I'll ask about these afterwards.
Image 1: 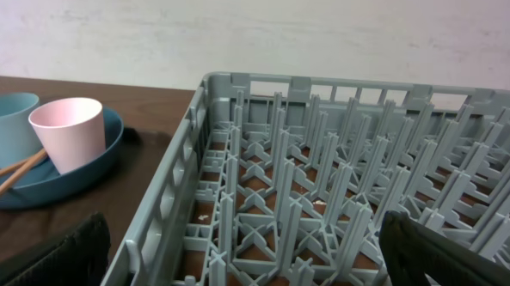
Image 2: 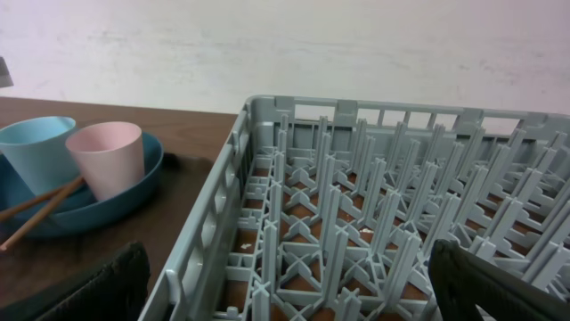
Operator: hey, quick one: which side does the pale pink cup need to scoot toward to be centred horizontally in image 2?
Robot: right
